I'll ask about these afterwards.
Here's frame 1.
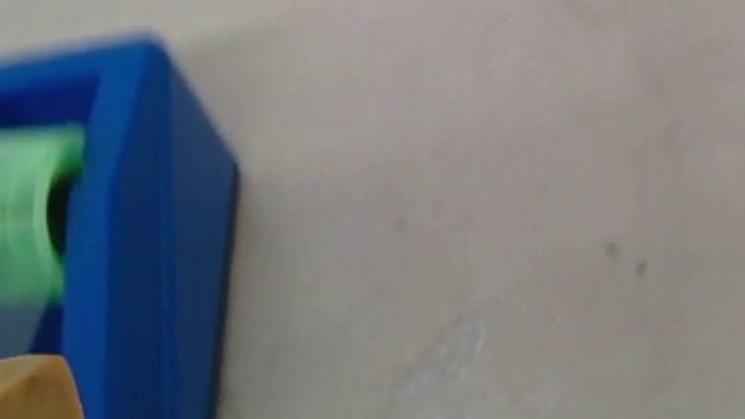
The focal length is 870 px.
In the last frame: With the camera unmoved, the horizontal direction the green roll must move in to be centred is right.
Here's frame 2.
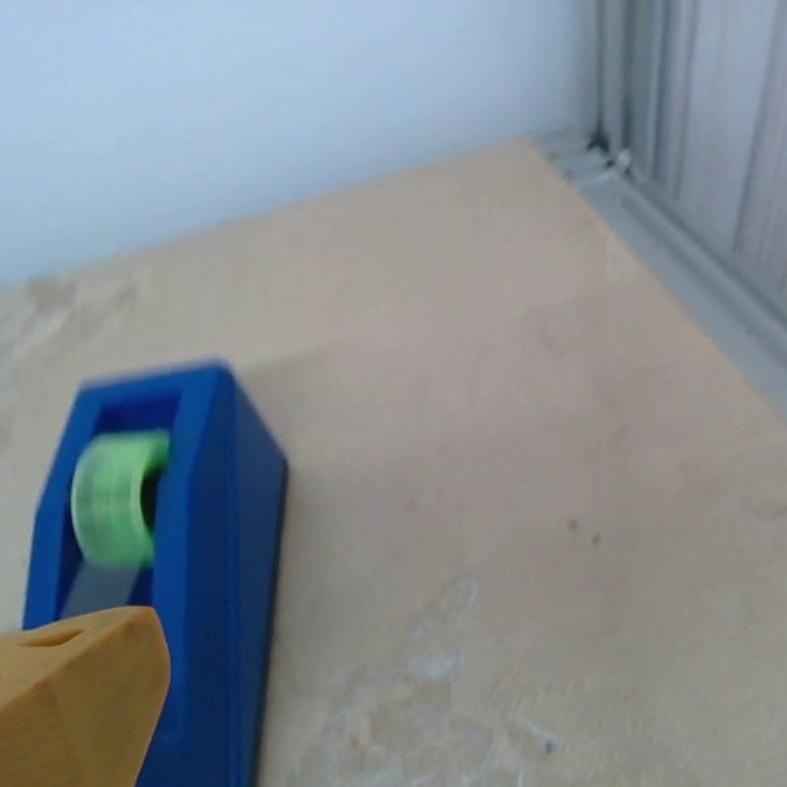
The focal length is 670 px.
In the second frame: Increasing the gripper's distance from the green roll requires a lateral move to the right.
